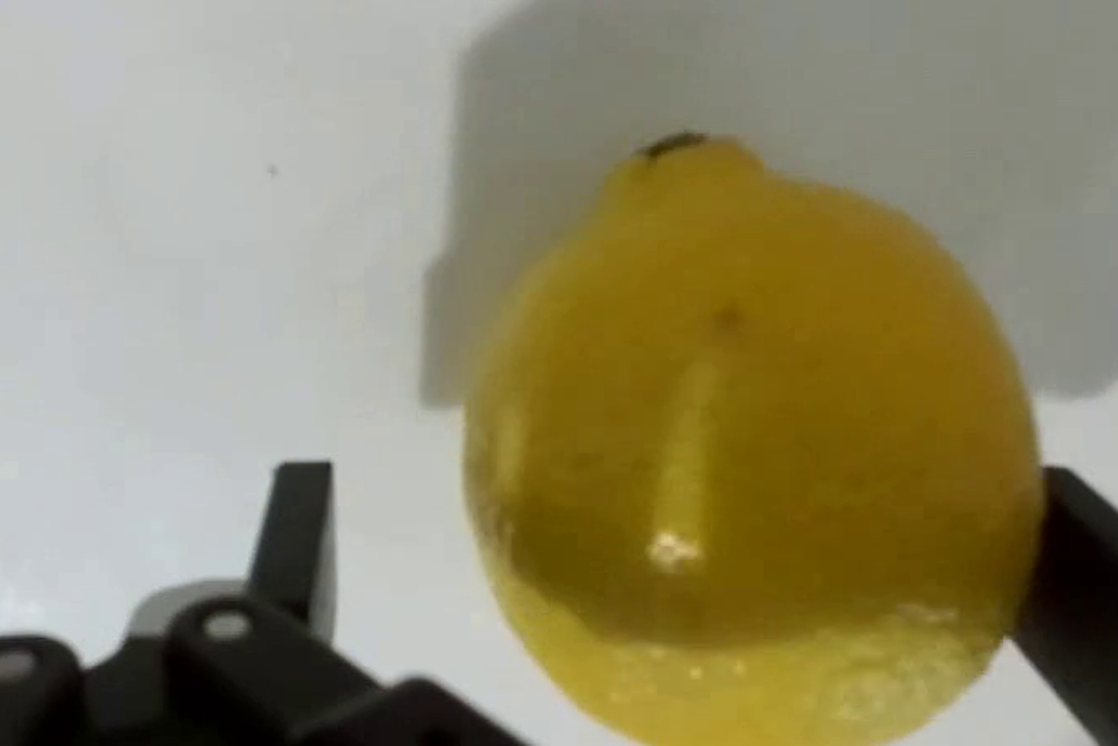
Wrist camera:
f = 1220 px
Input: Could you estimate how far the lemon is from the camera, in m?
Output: 0.129 metres
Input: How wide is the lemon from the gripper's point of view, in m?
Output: 0.065 metres
